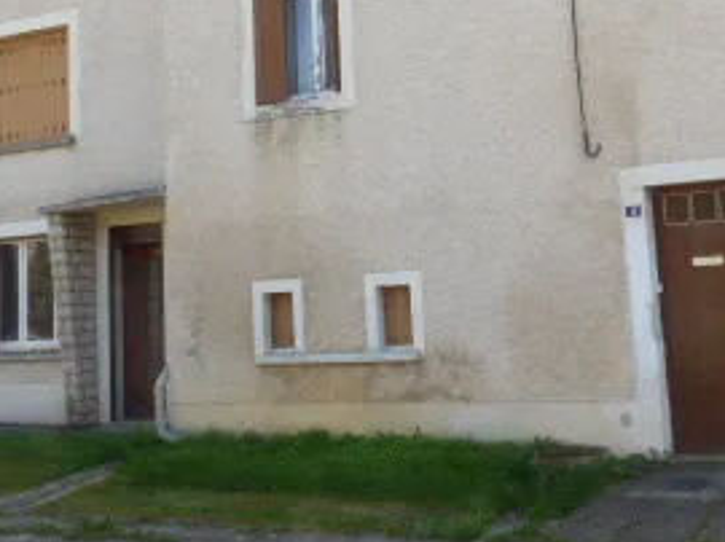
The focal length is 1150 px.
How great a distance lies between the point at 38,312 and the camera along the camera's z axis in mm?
14290

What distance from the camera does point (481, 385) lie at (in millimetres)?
9972

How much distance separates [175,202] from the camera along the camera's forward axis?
11.8 m

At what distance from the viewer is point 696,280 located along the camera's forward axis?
917cm

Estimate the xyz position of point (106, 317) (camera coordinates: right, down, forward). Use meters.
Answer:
(-2.87, 0.50, 13.72)

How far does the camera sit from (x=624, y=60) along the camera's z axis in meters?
9.23

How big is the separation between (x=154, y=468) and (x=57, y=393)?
3.75m

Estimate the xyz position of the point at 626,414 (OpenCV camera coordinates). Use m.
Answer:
(2.14, 1.16, 9.25)

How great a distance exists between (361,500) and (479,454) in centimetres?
102

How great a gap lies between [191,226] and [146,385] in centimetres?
291

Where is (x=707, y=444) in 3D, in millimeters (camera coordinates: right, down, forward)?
(2768, 1392, 9149)

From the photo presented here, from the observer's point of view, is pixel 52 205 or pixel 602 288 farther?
pixel 52 205

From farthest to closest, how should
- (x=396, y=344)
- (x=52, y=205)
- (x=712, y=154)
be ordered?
1. (x=52, y=205)
2. (x=396, y=344)
3. (x=712, y=154)

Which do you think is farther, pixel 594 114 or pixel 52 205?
pixel 52 205

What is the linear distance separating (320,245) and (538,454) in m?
2.96

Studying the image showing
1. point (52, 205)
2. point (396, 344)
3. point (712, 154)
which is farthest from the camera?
point (52, 205)

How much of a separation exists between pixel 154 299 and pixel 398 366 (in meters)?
4.43

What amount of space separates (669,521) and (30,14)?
990 cm

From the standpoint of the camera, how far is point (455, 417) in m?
10.1

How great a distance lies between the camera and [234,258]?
11405 mm

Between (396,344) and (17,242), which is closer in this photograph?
(396,344)

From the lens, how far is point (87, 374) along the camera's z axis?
44.4ft

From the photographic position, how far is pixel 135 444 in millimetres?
11622
